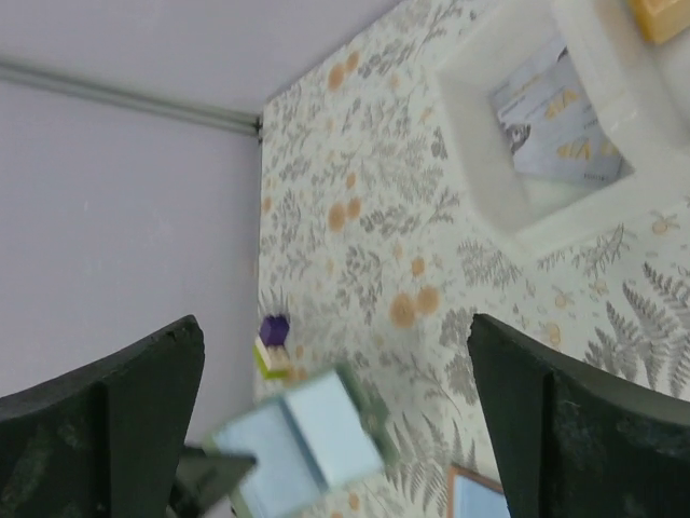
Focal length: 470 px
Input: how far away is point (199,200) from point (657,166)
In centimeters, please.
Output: Around 75.3 centimetres
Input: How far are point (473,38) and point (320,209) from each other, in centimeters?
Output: Around 34.9 centimetres
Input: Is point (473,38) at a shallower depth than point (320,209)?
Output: Yep
